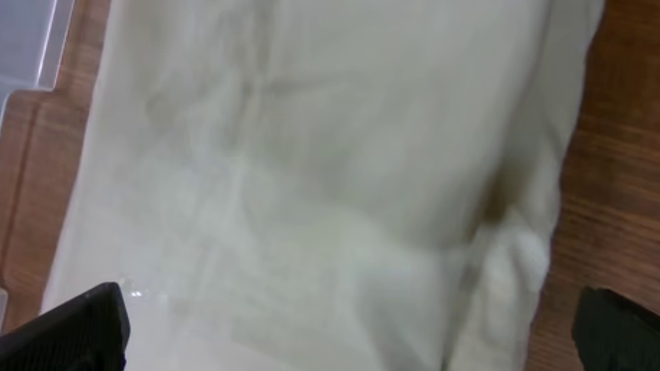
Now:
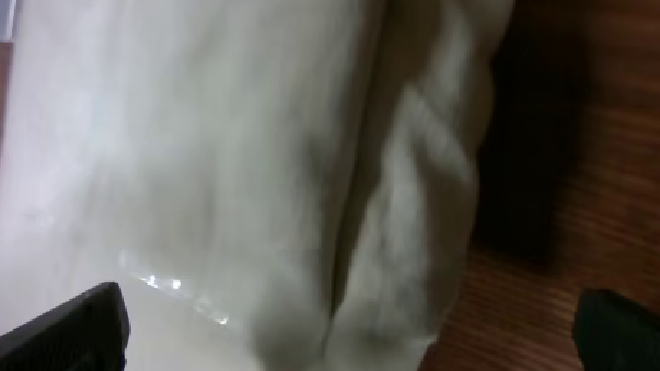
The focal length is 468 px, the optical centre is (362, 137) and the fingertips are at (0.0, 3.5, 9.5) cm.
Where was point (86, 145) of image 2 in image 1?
[192, 225]
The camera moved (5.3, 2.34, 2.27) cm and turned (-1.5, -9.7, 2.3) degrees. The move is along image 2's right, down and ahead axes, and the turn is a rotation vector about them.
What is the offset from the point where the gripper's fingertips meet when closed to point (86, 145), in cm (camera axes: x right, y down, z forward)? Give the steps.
Match in image 1: (192, 225)
Lens distortion: small
Corrected for the turn = (192, 225) rotated by (1.5, 9.7, -2.3) degrees = (281, 214)
Shift in x = 281 - 86 = 195 px
Pixels from centre = 281 - 362 = -81 px
Depth = (focal length * move right - pixels from centre * move ahead) / shift = (468 * 5.3 - (-81) * 2.27) / 195 = (2480.4 - (-183.87)) / 195 = 2664.27 / 195 = 13.7 cm
Right of the camera = (x - centre x) * depth / focal length = (86 - 362) * 13.7 / 468 = -8.1 cm
Down from the camera = (y - centre y) * depth / focal length = (145 - 137) * 13.7 / 468 = 0.2 cm
Offset = (right, down, depth) - fingertips = (-8.1, 0.2, 13.7) - (0.0, 3.5, 9.5) = (-8.1, -3.3, 4.2) cm
If I closed now, would that point be between the fingertips? no
